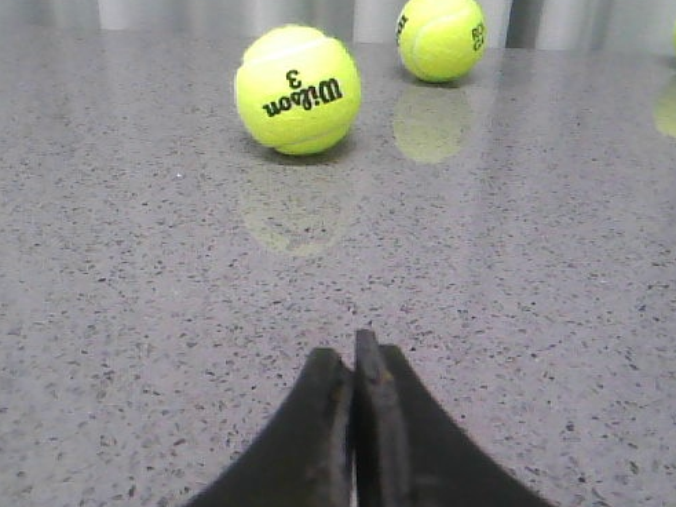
Q1. Depth reading at the Wilson ball near (296, 87)?
A1. Measured from the camera, the Wilson ball near (296, 87) is 337mm away.

Q2. Depth reading at the point at (331, 216)?
A2. Measured from the camera, the point at (331, 216) is 311mm away.

Q3. Depth reading at the point at (241, 43)?
A3. Measured from the camera, the point at (241, 43) is 594mm away.

Q4. Depth reading at the point at (536, 419)?
A4. Measured from the camera, the point at (536, 419) is 202mm away.

Q5. Depth reading at the point at (284, 167)?
A5. Measured from the camera, the point at (284, 167) is 359mm away.

